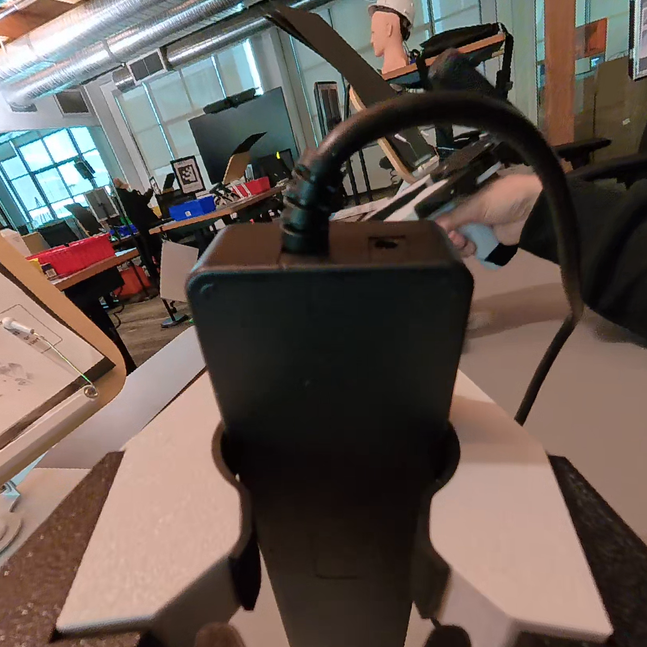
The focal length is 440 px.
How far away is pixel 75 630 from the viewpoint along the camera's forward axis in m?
0.055

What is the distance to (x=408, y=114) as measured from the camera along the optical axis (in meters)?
0.079

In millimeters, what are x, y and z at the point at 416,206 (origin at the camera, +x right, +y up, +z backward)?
(89, 101, -431)

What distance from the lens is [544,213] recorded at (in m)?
0.421

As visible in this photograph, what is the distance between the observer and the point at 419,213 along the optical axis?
1.421ft

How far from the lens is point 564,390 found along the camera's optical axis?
37.1cm

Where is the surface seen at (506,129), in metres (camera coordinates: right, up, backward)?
(0.035, 0.035, -0.089)

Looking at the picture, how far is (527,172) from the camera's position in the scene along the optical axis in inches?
17.25

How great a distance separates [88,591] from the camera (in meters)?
0.060

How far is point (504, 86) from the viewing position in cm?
284.2

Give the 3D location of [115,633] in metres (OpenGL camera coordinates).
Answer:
(-0.029, -0.043, -0.055)

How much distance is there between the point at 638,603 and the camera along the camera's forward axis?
0.056 metres
